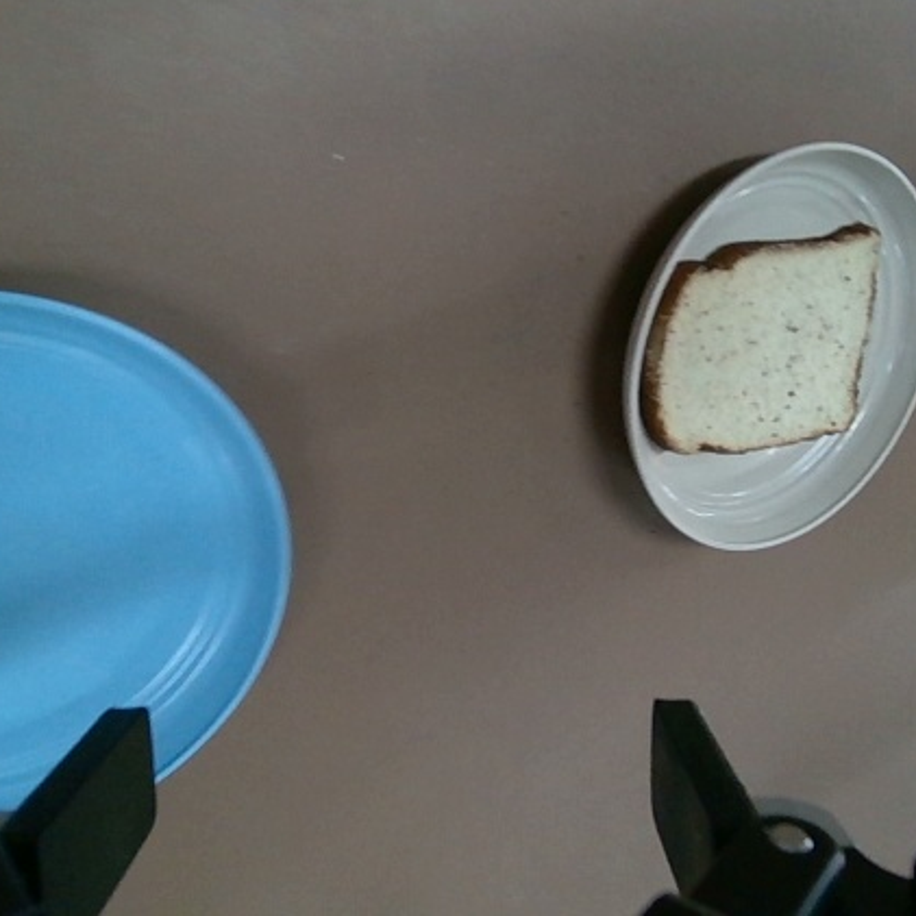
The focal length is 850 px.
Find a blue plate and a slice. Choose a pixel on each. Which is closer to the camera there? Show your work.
Blue plate: pixel (27, 534), depth ≈ 28.2 cm
Slice: pixel (762, 327), depth ≈ 39.2 cm
Compare the depths: 28.2 < 39.2
Closer to the camera: blue plate
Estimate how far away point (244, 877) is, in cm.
37.2
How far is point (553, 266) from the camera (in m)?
0.353
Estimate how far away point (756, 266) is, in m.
0.378
